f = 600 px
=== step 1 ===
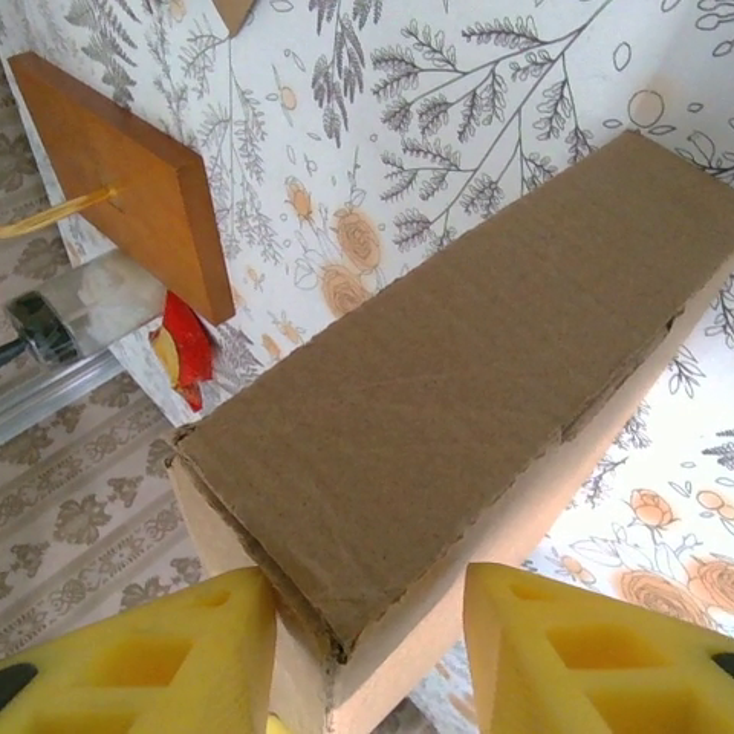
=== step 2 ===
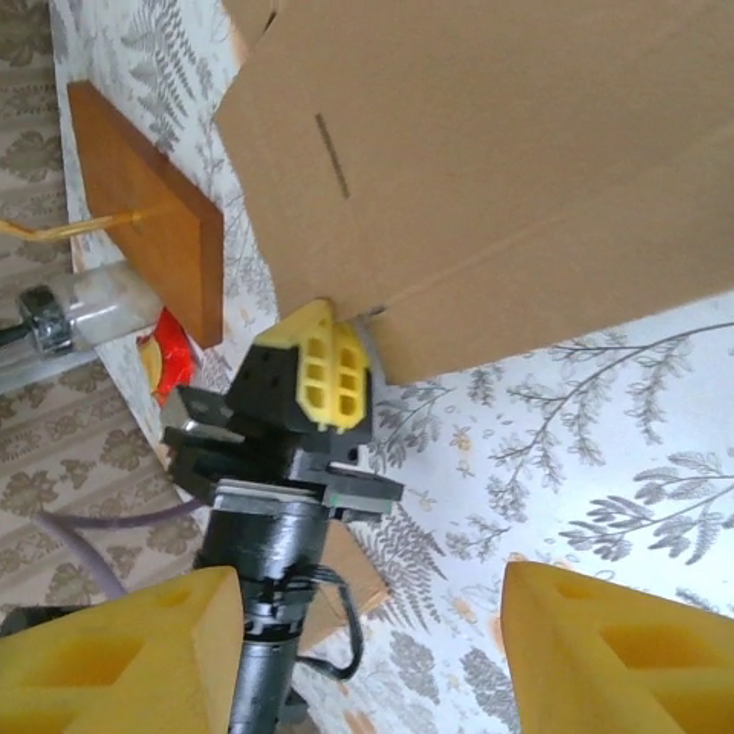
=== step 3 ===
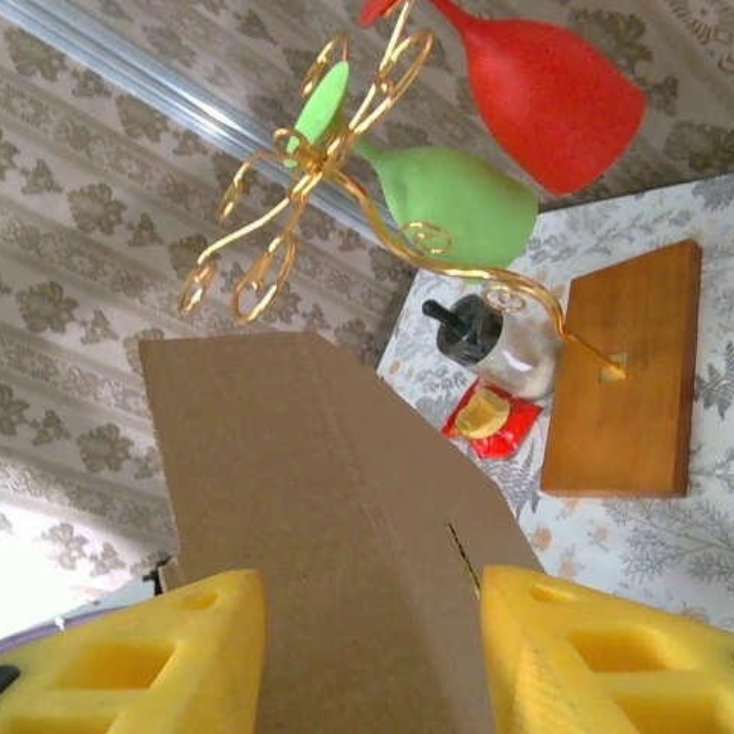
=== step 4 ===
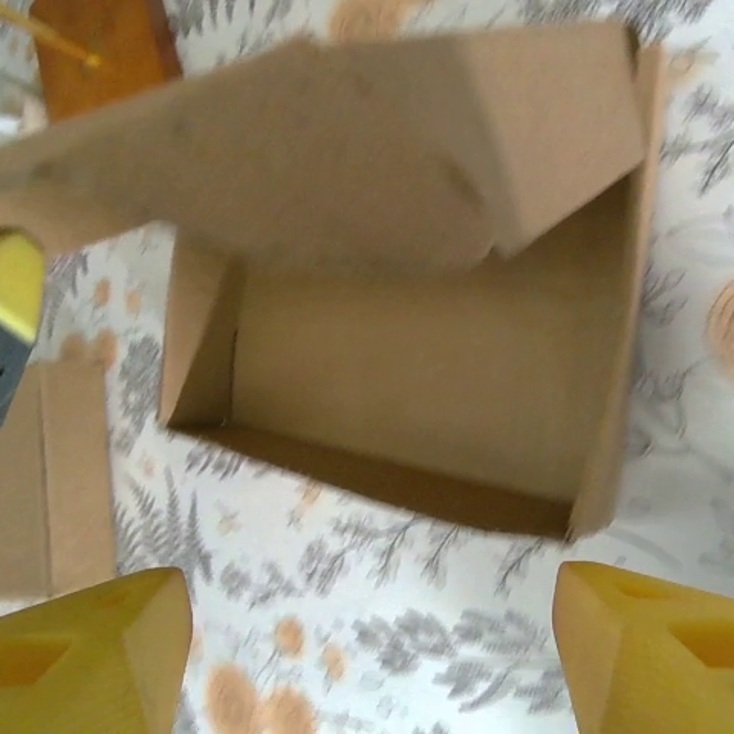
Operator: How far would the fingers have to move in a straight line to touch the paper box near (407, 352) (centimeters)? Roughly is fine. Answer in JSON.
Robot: {"value_cm": 16}
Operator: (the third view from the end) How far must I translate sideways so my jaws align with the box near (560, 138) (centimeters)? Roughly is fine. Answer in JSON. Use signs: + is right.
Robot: {"right_cm": 6}
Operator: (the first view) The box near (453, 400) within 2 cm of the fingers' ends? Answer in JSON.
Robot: {"value": false}
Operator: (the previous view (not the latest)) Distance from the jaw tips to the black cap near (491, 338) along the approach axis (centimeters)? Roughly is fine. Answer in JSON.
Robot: {"value_cm": 41}
